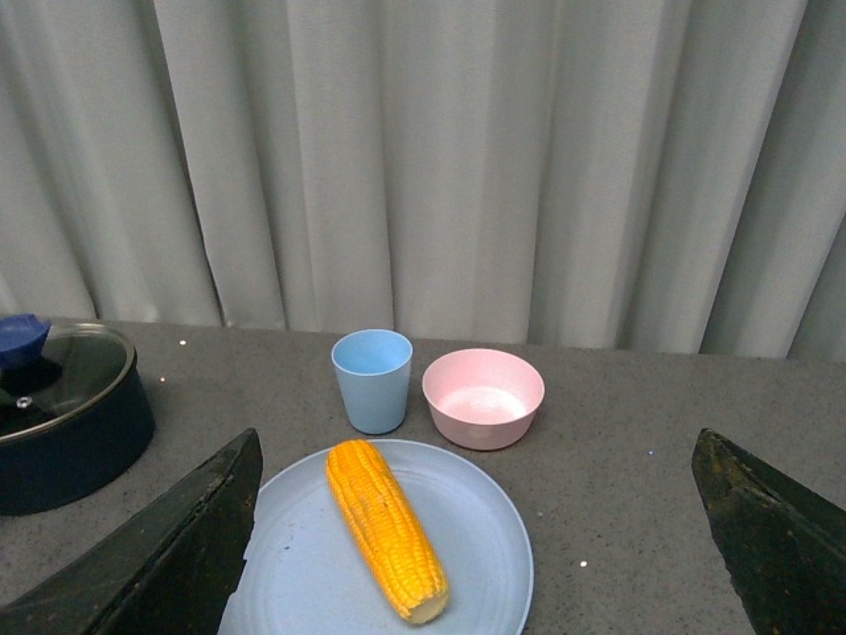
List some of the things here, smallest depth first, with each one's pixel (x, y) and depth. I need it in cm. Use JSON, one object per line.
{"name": "yellow corn cob", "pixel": [374, 507], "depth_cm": 38.4}
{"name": "light blue plate", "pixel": [304, 573], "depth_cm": 38.6}
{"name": "dark pot with lid", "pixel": [76, 413], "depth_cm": 42.3}
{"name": "blue cup", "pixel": [372, 367], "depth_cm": 54.8}
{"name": "pink bowl", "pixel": [479, 398], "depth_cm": 56.4}
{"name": "gray curtain", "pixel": [648, 175], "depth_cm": 57.1}

